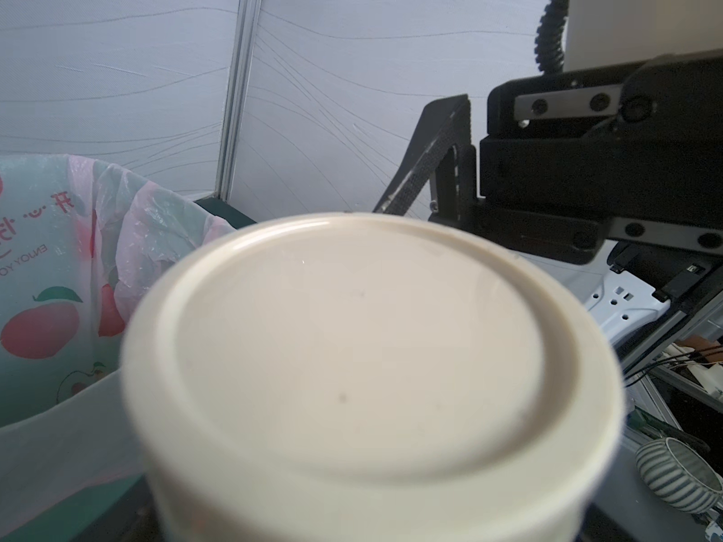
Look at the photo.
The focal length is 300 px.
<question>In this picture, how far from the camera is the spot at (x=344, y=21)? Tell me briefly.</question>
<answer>It's roughly 62.9 cm from the lens.</answer>
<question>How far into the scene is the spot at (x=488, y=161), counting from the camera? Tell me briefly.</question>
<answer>13.6 cm from the camera.</answer>
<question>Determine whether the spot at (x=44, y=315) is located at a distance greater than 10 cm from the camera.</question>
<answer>Yes</answer>
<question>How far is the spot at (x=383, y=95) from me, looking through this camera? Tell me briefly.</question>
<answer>Depth: 64.6 cm.</answer>
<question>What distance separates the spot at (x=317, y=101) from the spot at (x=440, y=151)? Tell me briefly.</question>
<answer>Best guess: 68.1 cm.</answer>
